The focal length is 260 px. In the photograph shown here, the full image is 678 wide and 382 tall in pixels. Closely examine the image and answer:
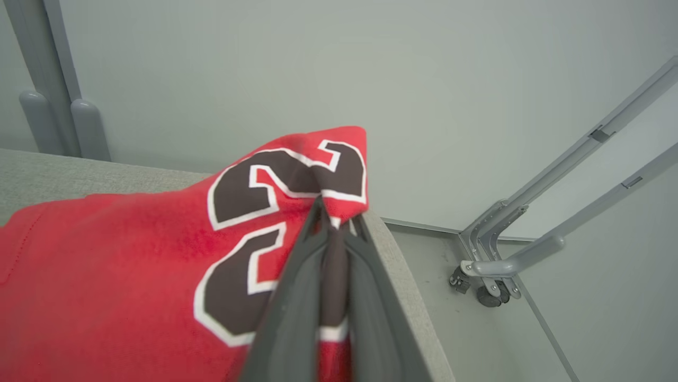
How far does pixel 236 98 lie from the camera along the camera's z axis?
0.439 meters

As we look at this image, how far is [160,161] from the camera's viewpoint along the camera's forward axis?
0.507m

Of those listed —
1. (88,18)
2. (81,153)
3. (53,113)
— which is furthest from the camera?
(81,153)

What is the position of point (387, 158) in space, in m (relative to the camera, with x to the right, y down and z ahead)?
(0.116, -0.066, 0.589)

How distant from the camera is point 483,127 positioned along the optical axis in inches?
21.81

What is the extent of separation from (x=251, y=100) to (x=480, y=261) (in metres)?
0.658

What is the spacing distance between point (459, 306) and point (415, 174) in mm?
346

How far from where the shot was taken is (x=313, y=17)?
0.368 metres

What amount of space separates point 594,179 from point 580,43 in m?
0.417

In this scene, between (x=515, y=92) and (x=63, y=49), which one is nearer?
(x=63, y=49)

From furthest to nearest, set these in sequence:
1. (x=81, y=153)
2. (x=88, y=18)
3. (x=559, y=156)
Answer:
(x=559, y=156), (x=81, y=153), (x=88, y=18)

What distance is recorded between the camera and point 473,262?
659 mm

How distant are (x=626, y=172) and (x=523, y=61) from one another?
0.540 m

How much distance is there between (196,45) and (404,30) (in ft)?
1.022

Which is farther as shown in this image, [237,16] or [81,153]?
[81,153]

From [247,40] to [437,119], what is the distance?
374 millimetres

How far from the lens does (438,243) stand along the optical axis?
2.444ft

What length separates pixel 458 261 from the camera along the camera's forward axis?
2.389 ft

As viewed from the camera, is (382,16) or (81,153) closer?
(382,16)

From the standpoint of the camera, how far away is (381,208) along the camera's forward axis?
726mm

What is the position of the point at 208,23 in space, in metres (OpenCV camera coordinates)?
(-0.177, -0.227, 0.352)

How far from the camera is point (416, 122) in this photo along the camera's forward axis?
52.5cm

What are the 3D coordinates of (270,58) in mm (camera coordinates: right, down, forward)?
(-103, -200, 398)
